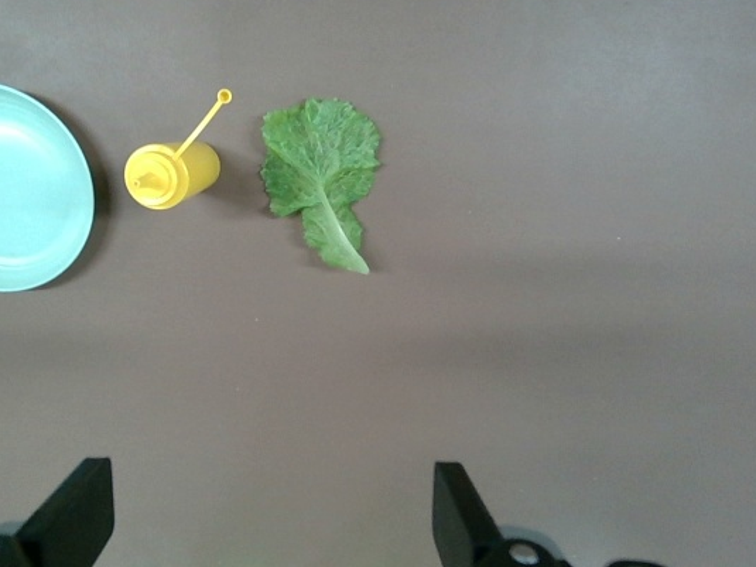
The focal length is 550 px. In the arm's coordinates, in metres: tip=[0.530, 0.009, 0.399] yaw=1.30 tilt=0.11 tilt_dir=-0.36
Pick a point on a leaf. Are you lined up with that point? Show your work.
Leaf: at (321, 163)
Spot straight below the gripper: (303, 244)
Offset right in the picture ≈ 0.018 m
Offset up in the picture ≈ 0.081 m
Picture right, in the arm's axes = (cos(yaw), sin(yaw)) = (cos(1.30), sin(1.30)) = (0.267, 0.964)
Picture up, in the arm's axes = (-sin(yaw), cos(yaw)) = (-0.964, 0.267)
Move = offset right · picture right + offset up · picture up = 0.018 · (0.267, 0.964) + 0.081 · (-0.964, 0.267) = (-0.073, 0.039) m
Target = tip + move = (0.530, 0.009) + (-0.073, 0.039) = (0.457, 0.048) m
Length of the move = √((-0.073)² + 0.039²) = 0.083 m
Lined up (within 0.02 m)? 0.083 ≥ 0.02, so no
